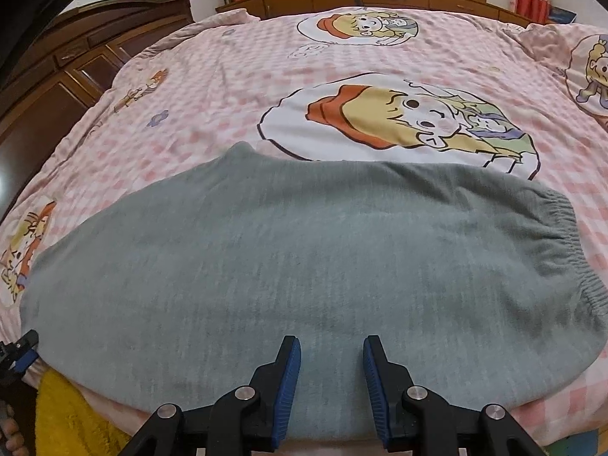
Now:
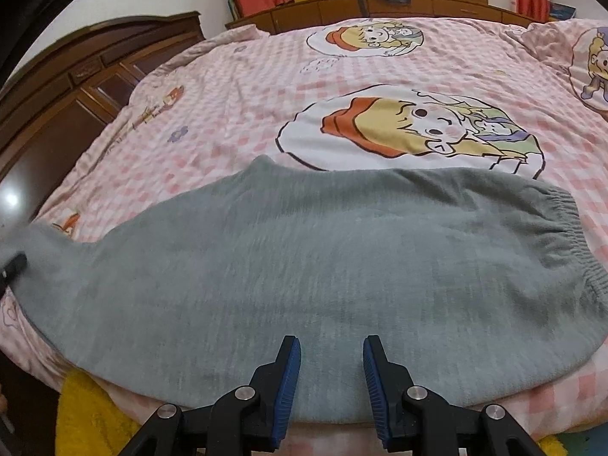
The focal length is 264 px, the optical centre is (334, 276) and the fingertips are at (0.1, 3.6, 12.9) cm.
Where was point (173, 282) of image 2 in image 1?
[143, 280]
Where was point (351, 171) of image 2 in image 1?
[337, 162]
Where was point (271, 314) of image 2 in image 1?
[244, 320]
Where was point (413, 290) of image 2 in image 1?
[401, 297]
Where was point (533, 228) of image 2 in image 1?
[529, 232]
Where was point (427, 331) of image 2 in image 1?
[415, 341]
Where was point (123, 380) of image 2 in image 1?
[95, 384]
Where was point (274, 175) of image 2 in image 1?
[253, 164]
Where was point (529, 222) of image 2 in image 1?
[525, 226]
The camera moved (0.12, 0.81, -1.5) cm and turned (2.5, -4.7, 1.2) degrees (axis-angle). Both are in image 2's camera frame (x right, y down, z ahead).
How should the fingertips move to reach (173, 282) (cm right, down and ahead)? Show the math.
Match in image 1: (143, 280)
Lens distortion: significant, but it mostly cancels in the depth
Without the rotation = (143, 280) rotated by (-2.5, 4.7, -1.2) degrees = (174, 295)
Parallax in y = 295 − 282 = 13 px
Pixels from centre = 295 − 276 = 19 px
Depth = (focal length × move down − pixels from centre × move ahead) / parallax = (264 × 0.81 − 19 × (-1.5)) / 13 = (213.84 − (-28.5)) / 13 = 242.34 / 13 = 18.6 cm
Right of the camera ≈ -13.1 cm
Down from the camera ≈ 0.5 cm
From the fingertips = (right, down, depth) − fingertips = (-13.1, 0.5, 18.6) − (0.1, 3.6, 12.9) = (-13.2, -3.1, 5.7) cm
Between the fingers? no
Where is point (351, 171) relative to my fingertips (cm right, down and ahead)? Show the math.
Match in image 1: (337, 162)
Lens distortion: small
Without the rotation = (337, 162) rotated by (-2.5, 4.7, -1.2) degrees = (356, 175)
Parallax in x = 356 − 351 = 5 px, too small to triangulate
Depth by eye ≈ 20.9 cm
Right of the camera ≈ 1.5 cm
Down from the camera ≈ -8.8 cm
From the fingertips = (right, down, depth) − fingertips = (1.5, -8.8, 20.9) − (0.1, 3.6, 12.9) = (1.4, -12.4, 8.0) cm
Between the fingers? no
